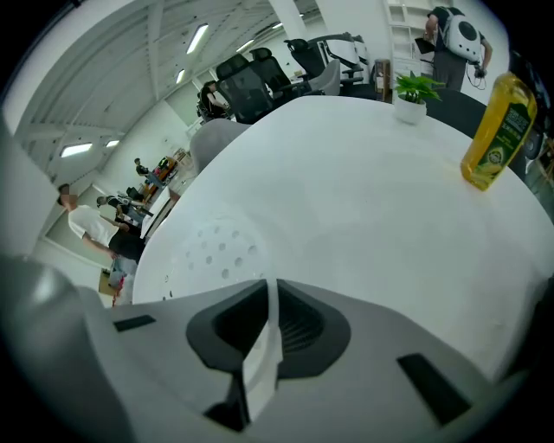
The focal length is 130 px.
the spot at (178, 140) vs the spot at (230, 142) closest: the spot at (230, 142)
z offset the spot at (218, 134) from the spot at (281, 138): 342 millimeters
estimated depth of the spot at (213, 150): 629 millimeters
estimated 3D distance, the spot at (166, 133) to the spot at (213, 150): 6128 millimeters
Euclidean distance the spot at (230, 142) to the spot at (218, 134): 83 millimeters
